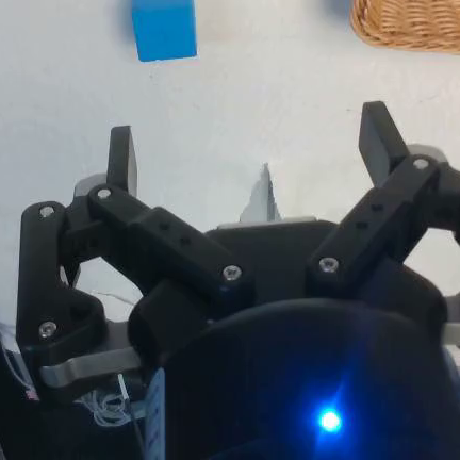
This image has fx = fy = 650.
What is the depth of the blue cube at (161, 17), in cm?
52.2
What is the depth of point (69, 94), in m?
0.639
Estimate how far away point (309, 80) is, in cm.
62.4
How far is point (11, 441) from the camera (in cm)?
111.5
